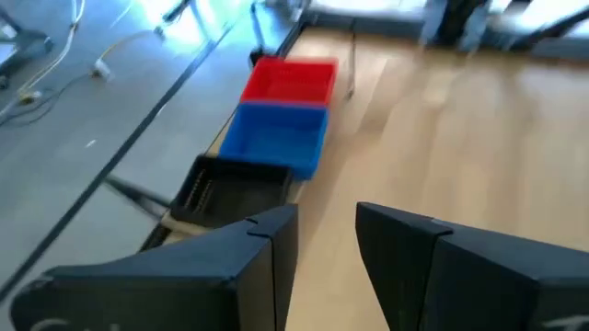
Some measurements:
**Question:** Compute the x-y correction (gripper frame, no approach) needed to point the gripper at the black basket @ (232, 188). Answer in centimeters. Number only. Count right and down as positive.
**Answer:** [-12.3, 15.3]

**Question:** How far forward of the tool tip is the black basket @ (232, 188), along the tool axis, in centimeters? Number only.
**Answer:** 37.5

